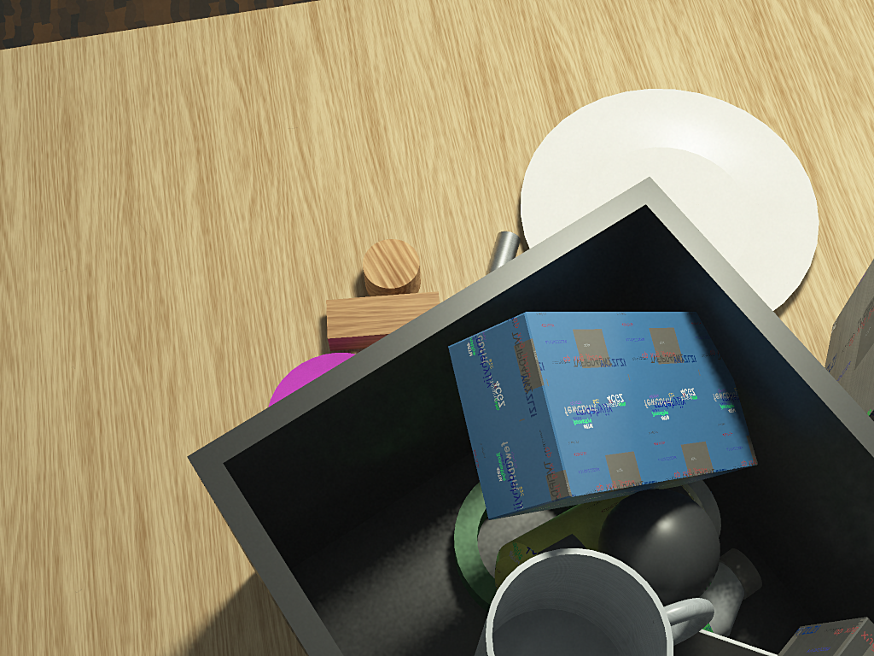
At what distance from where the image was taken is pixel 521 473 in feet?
1.90

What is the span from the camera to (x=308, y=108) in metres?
0.97

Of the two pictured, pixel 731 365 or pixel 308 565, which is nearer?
pixel 731 365

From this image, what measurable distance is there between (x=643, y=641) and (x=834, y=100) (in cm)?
54.7

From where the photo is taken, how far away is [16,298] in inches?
35.30

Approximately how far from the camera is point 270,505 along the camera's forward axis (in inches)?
26.88

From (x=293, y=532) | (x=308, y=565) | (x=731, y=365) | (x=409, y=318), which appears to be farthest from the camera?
(x=409, y=318)

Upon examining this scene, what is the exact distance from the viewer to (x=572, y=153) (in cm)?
93.2

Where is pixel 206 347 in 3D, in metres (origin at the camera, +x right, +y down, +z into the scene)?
(-0.171, 0.014, 0.875)

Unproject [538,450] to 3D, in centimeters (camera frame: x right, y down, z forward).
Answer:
(4.9, 5.9, 57.2)

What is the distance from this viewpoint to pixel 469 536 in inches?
30.64

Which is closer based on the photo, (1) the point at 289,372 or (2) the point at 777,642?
(2) the point at 777,642

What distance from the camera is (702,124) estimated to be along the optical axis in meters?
0.94

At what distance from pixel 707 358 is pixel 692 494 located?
10.1 cm

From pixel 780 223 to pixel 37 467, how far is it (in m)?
0.58

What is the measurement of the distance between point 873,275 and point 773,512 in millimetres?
170

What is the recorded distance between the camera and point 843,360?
0.79 meters
